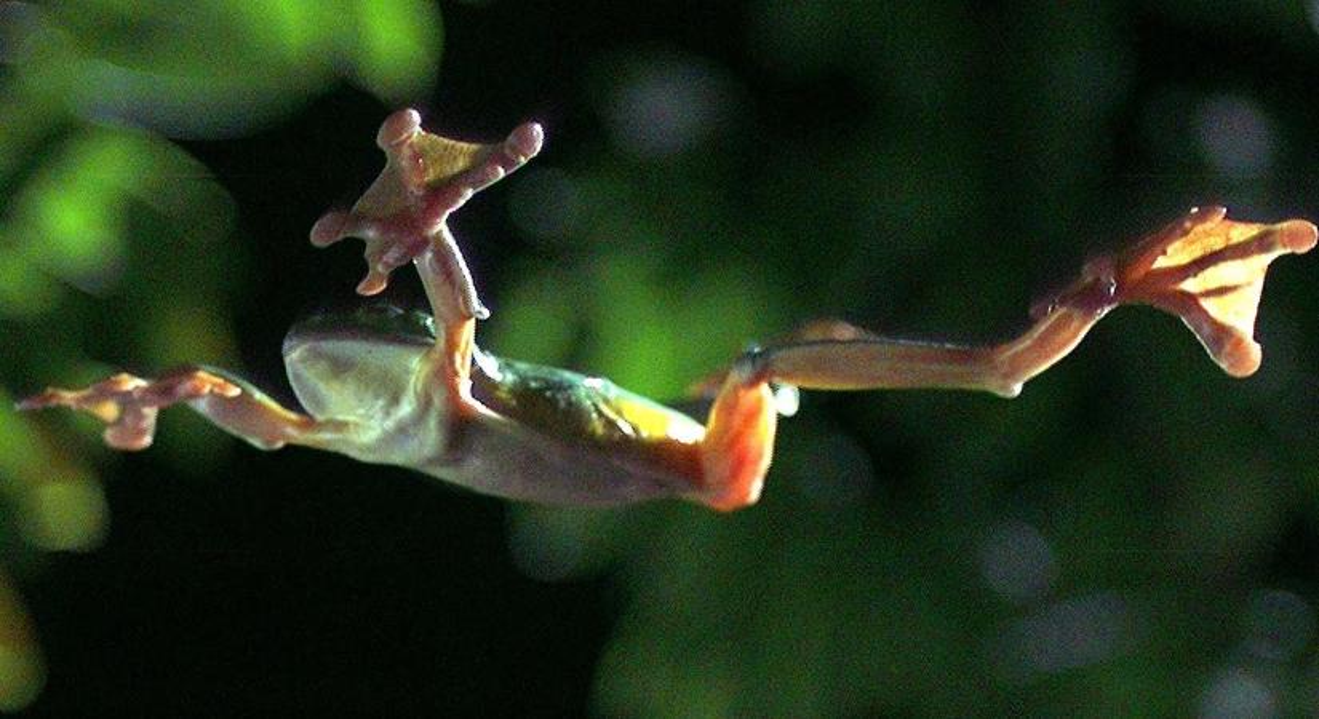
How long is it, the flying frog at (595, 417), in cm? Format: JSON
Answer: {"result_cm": 20.0}
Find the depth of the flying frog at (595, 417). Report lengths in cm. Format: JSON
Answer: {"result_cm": 53.4}
